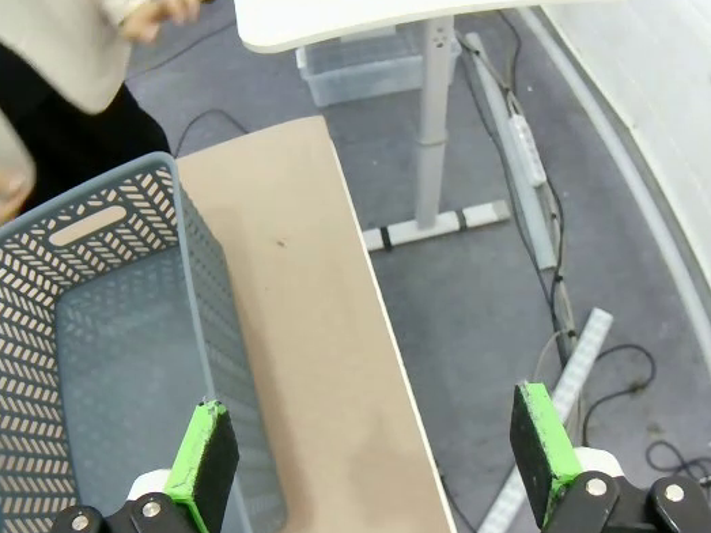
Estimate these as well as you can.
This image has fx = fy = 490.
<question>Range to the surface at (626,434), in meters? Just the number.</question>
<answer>1.137</answer>
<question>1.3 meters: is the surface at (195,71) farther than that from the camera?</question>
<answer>yes</answer>
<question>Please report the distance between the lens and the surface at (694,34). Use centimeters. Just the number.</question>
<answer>96.8</answer>
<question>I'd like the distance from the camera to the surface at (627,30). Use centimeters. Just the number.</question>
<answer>124.7</answer>
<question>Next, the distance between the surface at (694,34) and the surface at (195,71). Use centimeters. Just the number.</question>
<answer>173.6</answer>
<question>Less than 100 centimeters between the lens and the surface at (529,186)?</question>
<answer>no</answer>
